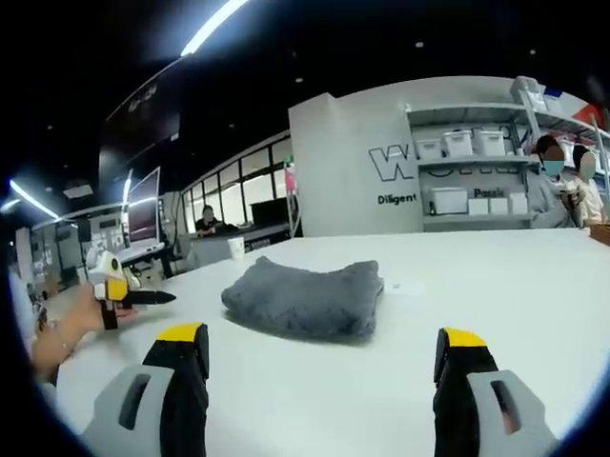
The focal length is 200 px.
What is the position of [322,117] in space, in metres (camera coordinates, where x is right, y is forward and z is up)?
(0.094, 2.543, 1.739)

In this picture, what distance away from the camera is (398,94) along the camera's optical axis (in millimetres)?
2037

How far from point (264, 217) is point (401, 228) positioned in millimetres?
2505

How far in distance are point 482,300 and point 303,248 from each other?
0.712 meters

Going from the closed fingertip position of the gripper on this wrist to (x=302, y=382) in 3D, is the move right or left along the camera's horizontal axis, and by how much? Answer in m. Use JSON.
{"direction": "left", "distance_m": 0.025}

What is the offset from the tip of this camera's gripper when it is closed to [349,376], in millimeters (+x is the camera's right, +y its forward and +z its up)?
(21, 35, -81)

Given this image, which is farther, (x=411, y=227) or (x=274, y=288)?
(x=411, y=227)

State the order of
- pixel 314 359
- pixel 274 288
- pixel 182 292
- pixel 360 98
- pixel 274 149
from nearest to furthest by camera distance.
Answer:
pixel 314 359, pixel 274 288, pixel 182 292, pixel 360 98, pixel 274 149

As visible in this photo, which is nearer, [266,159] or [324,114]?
[324,114]

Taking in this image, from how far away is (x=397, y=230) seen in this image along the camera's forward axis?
2.467 m

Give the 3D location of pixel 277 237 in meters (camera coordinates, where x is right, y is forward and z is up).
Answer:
(-0.544, 2.847, 0.007)

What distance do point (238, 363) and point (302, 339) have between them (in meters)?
0.089

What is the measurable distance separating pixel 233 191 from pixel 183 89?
319.8 cm

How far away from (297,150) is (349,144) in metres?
0.782

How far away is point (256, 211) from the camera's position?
3.892 m

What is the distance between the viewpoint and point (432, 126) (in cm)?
188.3

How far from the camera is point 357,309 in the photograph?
0.220m

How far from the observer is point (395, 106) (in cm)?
211.1

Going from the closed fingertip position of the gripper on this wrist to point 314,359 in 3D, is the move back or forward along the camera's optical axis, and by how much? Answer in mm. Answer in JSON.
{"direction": "forward", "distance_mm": 70}

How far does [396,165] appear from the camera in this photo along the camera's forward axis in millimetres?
2315

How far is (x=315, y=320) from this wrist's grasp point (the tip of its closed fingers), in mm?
114

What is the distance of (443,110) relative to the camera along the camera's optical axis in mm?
1440

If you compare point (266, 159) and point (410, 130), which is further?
point (266, 159)

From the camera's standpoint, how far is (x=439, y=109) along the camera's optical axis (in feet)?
4.676

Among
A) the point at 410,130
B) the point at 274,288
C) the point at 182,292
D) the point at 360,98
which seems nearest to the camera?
the point at 274,288

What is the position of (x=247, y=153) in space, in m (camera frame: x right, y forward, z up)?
(-1.559, 4.113, 1.915)

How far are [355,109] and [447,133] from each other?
1440 millimetres
